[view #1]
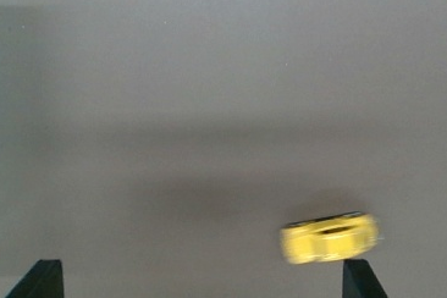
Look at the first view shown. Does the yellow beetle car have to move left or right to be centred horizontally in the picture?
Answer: Left
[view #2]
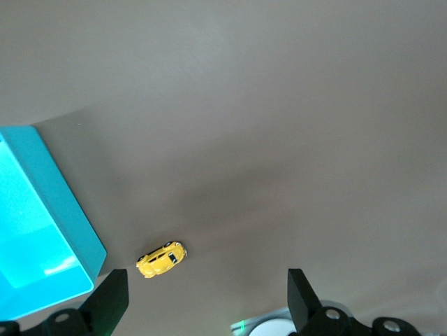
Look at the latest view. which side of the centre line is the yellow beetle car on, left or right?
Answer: Left
